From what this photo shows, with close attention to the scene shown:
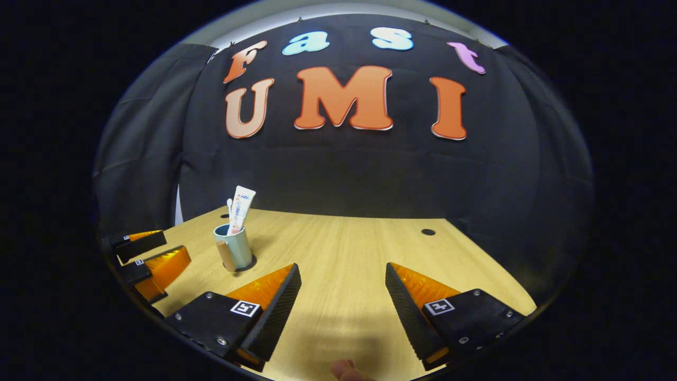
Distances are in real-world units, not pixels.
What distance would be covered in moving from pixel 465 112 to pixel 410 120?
0.241 meters

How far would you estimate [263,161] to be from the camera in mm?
631

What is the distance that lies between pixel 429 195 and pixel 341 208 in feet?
1.159

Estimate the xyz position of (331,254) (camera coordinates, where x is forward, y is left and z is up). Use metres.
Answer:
(0.415, 0.022, -0.175)

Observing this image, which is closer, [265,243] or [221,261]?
[221,261]

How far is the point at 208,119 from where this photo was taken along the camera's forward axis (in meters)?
0.583

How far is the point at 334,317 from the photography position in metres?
0.213

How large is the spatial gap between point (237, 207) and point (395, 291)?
1.185 feet

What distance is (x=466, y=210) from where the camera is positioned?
1.882ft

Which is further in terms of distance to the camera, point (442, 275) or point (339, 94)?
point (339, 94)

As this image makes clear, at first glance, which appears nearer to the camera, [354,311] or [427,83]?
[354,311]

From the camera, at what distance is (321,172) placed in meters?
0.617

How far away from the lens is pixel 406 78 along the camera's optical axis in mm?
419

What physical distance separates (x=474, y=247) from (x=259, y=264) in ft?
2.090

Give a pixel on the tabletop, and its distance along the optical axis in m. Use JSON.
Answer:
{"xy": [343, 248], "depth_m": 0.440}

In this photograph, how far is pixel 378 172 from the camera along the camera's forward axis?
0.585 m

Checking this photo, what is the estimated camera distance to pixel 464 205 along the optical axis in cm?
56.8

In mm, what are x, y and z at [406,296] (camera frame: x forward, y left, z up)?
(81, -41, -71)
